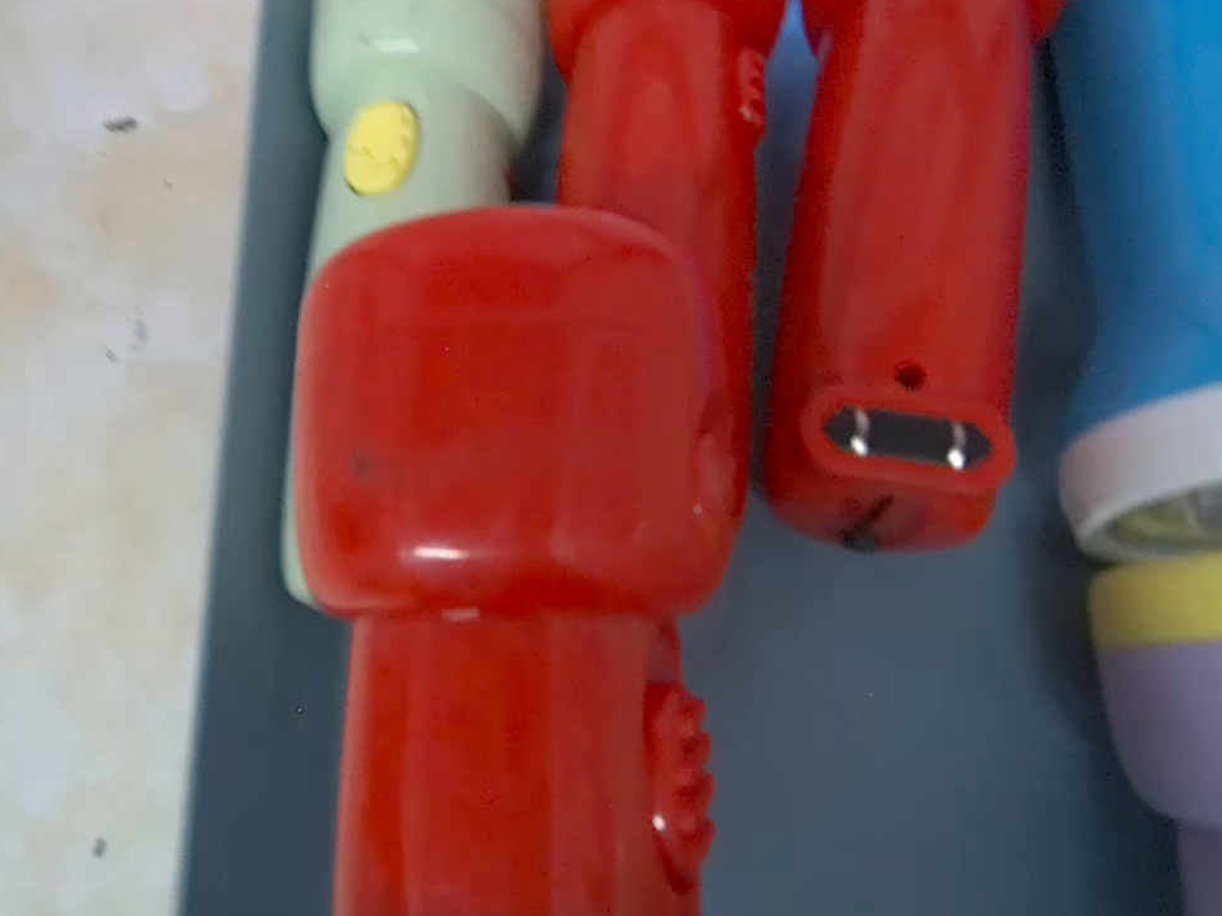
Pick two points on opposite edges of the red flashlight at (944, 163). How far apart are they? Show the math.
Physical span: about 3.5 cm
Edge pixels: (808, 148), (1028, 173)
Span in the image = sqrt((1028 - 808)^2 + (173 - 148)^2) = 221 px
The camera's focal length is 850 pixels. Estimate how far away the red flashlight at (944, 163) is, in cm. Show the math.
Distance from the camera = focal length * physical span / span in the image = 850 * 3.5 / 221 = 13.5 cm
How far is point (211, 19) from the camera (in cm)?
22.3
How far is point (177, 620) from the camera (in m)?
0.181
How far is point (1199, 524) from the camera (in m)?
0.114
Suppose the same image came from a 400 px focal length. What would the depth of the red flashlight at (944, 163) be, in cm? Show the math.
Distance from the camera = focal length * physical span / span in the image = 400 * 3.5 / 221 = 6.3 cm
